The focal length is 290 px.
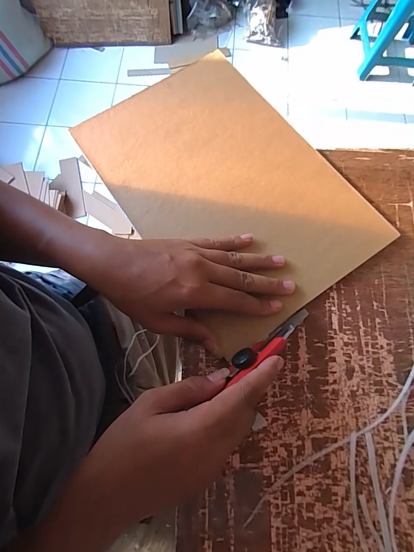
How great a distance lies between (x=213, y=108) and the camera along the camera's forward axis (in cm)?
37.6

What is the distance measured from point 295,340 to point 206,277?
116mm

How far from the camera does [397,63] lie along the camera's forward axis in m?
1.565

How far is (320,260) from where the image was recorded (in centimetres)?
31.8

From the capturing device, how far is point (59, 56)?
1.669m

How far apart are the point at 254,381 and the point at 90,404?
208 millimetres

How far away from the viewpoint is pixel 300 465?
0.267 metres

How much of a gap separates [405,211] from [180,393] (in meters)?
0.322

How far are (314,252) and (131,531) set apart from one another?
465 mm

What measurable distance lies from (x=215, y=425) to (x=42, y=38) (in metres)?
2.239

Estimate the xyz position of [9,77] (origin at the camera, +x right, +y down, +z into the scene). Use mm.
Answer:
(-1093, -1094, 1568)

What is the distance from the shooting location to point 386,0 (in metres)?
1.688

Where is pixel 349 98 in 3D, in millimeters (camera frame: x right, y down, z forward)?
(770, -961, 1584)

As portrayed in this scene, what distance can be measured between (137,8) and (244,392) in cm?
205.6

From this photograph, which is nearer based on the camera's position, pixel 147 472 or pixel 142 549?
pixel 147 472

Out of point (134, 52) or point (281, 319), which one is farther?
point (134, 52)

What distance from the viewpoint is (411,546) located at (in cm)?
25.2

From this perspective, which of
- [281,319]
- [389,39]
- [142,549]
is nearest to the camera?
[281,319]

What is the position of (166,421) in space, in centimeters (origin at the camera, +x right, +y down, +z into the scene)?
(-2.9, 10.4, 20.8)

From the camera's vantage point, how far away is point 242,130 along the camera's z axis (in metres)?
0.364

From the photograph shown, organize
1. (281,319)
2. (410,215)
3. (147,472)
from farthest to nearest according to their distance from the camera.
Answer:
(410,215), (281,319), (147,472)

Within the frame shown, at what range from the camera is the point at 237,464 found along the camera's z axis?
26.9cm

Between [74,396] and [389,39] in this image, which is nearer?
[74,396]
